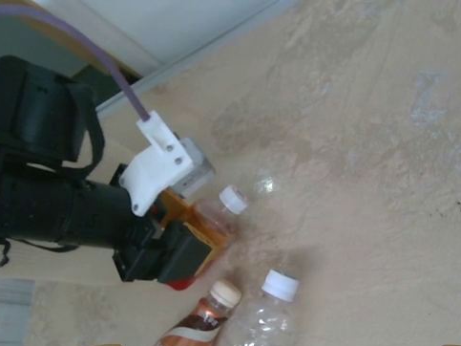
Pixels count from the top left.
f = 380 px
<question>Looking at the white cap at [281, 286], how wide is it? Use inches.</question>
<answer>Approx. 1.1 in</answer>
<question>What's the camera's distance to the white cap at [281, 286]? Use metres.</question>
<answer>Approx. 0.340 m</answer>
